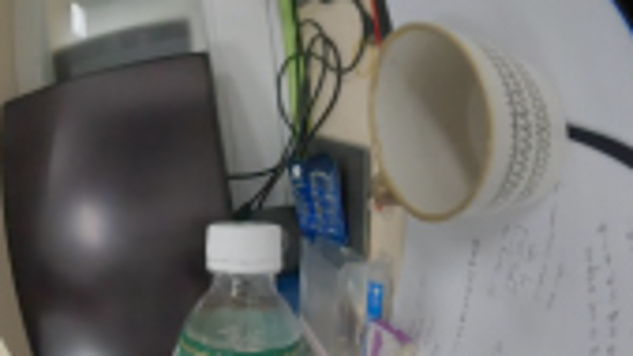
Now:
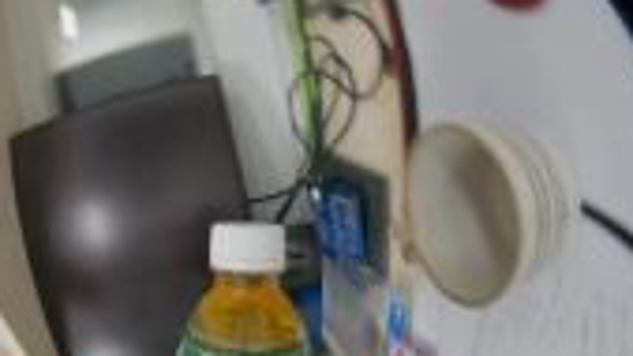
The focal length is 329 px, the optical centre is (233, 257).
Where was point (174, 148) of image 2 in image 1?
[157, 116]
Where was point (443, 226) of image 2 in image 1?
[413, 154]
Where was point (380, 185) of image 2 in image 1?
[361, 159]
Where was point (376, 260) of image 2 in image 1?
[356, 239]
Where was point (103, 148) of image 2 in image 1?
[88, 113]
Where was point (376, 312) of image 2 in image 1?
[354, 294]
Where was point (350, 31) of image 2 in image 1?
[337, 10]
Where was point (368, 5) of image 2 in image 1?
out of view
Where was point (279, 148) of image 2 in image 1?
[264, 129]
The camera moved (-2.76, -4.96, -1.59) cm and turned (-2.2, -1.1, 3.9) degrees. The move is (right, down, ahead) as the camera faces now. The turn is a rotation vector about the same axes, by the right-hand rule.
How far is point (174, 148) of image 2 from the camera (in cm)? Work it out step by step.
Same point in image 1: (157, 116)
Lens distortion: too large to triangulate
Estimated depth ≈ 40.0 cm
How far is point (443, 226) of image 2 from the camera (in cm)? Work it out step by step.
Same point in image 1: (413, 154)
Lens distortion: too large to triangulate
Estimated depth ≈ 16.2 cm
